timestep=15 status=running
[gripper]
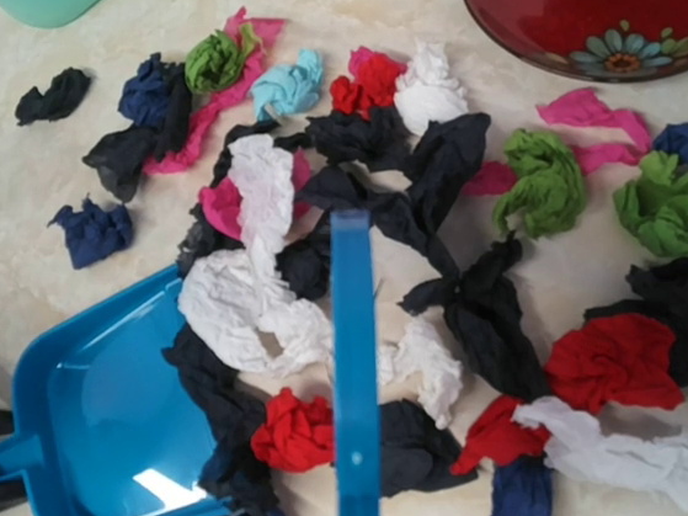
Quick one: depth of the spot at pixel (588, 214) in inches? 10.8 inches.
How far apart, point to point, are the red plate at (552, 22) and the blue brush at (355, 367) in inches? 10.5 inches.
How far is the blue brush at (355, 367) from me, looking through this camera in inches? 4.2 inches.
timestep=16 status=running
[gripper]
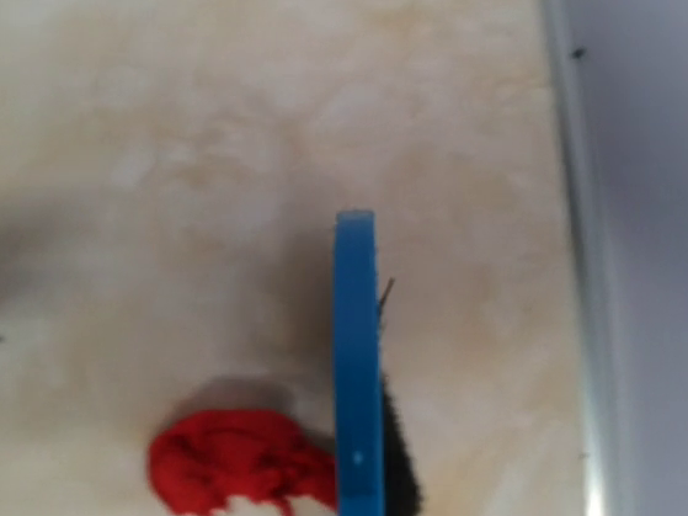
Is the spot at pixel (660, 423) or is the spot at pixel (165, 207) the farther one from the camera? The spot at pixel (660, 423).
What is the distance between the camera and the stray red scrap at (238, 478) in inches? 6.2 inches.
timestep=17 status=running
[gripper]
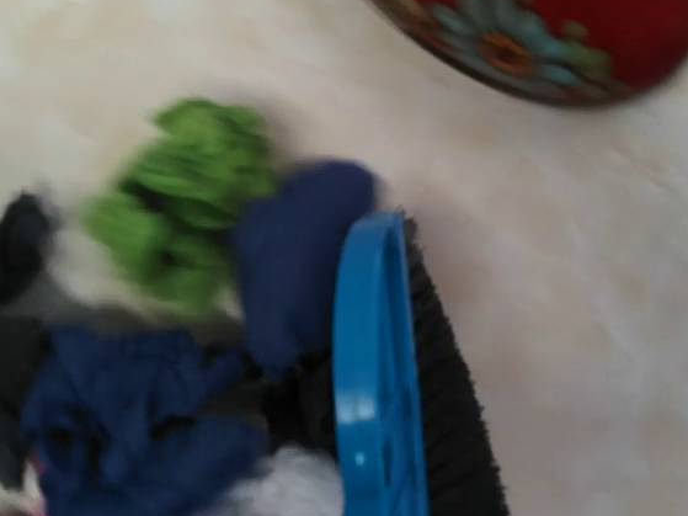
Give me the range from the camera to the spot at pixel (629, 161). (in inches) 7.9 inches.
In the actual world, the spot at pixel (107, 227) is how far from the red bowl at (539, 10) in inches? 5.8 inches.
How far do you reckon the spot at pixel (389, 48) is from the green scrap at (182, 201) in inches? 3.2 inches.
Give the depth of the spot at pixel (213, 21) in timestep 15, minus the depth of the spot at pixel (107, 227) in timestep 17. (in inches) 9.8 inches.
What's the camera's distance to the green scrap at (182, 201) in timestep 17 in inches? 5.8 inches.
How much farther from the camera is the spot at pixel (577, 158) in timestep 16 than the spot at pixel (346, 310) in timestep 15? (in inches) 5.2 inches.
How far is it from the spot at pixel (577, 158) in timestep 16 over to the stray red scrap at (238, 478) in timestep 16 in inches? 7.1 inches.
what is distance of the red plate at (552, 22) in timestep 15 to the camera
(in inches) 12.0 inches.
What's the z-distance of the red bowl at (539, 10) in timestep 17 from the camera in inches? 7.5 inches.
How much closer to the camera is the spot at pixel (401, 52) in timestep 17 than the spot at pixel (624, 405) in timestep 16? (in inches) 2.2 inches.
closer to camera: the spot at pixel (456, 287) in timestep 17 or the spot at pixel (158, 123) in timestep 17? The spot at pixel (158, 123) in timestep 17.
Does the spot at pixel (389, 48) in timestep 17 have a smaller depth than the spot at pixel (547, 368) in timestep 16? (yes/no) Yes.
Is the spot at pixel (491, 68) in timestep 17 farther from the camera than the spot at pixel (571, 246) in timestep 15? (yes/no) No.
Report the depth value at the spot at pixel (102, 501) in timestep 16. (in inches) 5.9 inches.
